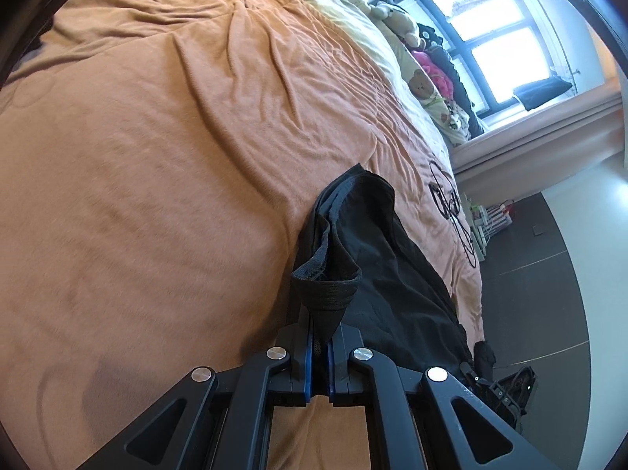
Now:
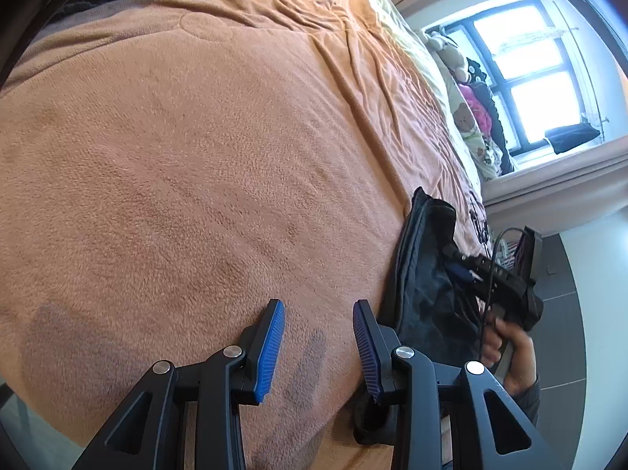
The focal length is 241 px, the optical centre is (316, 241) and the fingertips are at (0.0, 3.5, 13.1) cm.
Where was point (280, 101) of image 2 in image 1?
[76, 145]
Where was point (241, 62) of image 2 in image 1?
[49, 118]
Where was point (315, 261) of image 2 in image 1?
[99, 329]
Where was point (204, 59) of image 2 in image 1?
[15, 134]
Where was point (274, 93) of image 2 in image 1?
[72, 137]
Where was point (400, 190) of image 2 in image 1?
[266, 192]
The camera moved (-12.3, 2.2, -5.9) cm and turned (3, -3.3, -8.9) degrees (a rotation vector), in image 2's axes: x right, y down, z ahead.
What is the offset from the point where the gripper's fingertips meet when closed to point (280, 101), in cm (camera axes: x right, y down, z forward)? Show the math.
Match in image 1: (76, 145)
Lens distortion: too large to triangulate
Depth by eye ≈ 16.6 cm
Right of the camera ≈ -2.9 cm
Down from the camera ≈ -11.1 cm
From the fingertips = (right, down, depth) − fingertips = (-2.9, -11.1, 16.6) − (0.0, 3.5, 13.1) = (-2.9, -14.6, 3.5) cm
If I closed now, would that point be between the fingertips? no
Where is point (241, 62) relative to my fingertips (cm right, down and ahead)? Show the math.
Match in image 1: (49, 118)
Lens distortion: too large to triangulate
Depth by eye ≈ 14.7 cm
Right of the camera ≈ -6.0 cm
Down from the camera ≈ -14.4 cm
From the fingertips = (right, down, depth) − fingertips = (-6.0, -14.4, 14.7) − (0.0, 3.5, 13.1) = (-6.0, -17.9, 1.6) cm
If I closed now, would that point be between the fingertips? no
